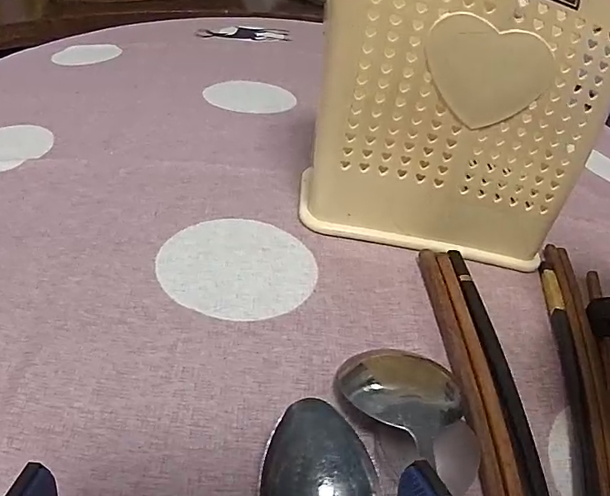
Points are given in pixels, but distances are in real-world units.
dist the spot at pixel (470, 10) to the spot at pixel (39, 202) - 8.8 inches.
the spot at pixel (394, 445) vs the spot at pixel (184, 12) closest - The spot at pixel (394, 445).
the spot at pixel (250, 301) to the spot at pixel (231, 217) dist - 2.3 inches.
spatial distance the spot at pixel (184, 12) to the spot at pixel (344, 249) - 20.7 inches.
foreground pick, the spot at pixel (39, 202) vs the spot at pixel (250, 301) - The spot at pixel (250, 301).
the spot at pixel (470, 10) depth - 7.1 inches.
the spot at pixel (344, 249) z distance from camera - 9.6 inches.
